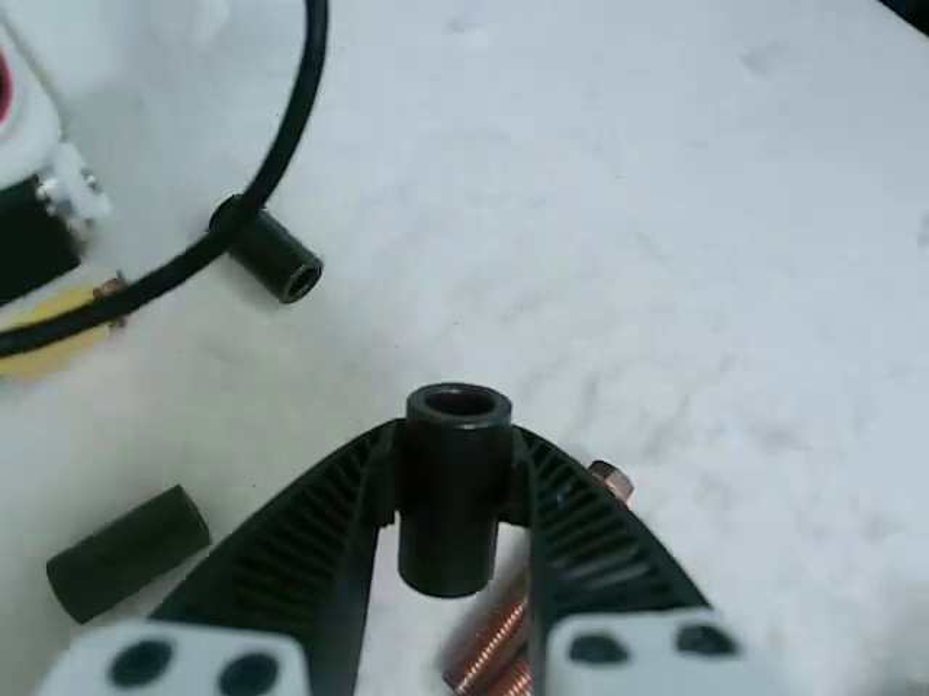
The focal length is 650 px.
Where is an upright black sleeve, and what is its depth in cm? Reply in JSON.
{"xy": [453, 486], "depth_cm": 12.4}
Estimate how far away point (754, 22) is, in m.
0.332
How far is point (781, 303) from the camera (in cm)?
25.2
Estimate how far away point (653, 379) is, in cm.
22.8
